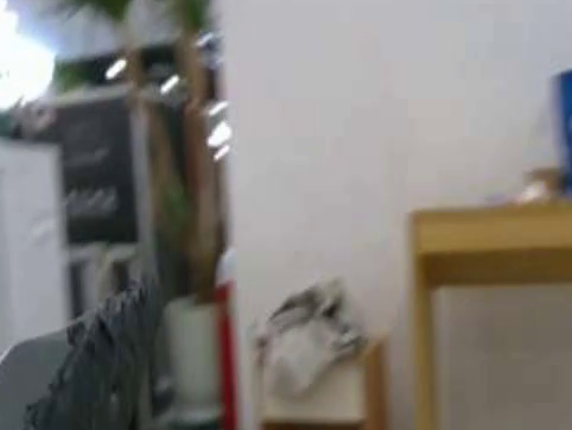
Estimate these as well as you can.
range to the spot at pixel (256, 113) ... 8 feet
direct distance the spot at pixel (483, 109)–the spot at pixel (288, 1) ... 3 feet
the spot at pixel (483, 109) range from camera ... 7 feet
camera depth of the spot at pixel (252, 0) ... 8 feet
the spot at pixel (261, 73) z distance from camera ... 8 feet
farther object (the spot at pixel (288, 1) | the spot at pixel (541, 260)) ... the spot at pixel (288, 1)
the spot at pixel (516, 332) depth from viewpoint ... 7 feet
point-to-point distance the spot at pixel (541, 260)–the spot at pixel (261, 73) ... 4 feet
